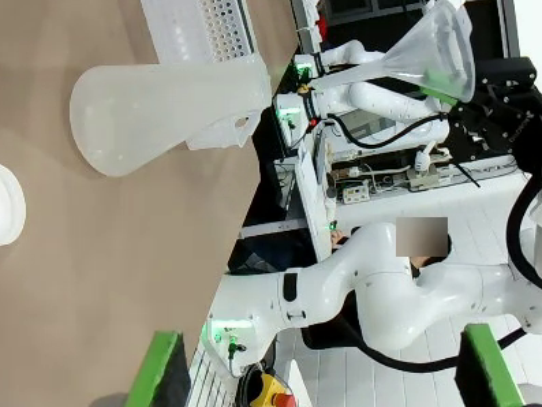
Question: How much larger is the depth of the point at column 520, row 32 than that of the point at column 251, row 346? In centimetres, please.
Answer: 297 cm.

Question: Looking at this photo, is the point at column 49, row 283 farther from the camera than the point at column 240, row 163? Yes or no?
Answer: No.

Question: Is the camera closer to the point at column 223, row 369 than to the point at column 104, row 157? Yes or no?
Answer: No.

